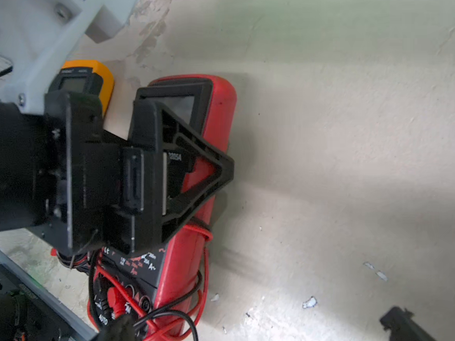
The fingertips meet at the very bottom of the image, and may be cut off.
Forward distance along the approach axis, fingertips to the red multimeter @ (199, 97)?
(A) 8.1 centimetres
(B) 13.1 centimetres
B
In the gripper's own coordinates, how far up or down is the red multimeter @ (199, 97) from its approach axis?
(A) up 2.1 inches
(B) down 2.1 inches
A
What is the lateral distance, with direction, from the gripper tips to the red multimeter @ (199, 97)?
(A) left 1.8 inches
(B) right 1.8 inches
A
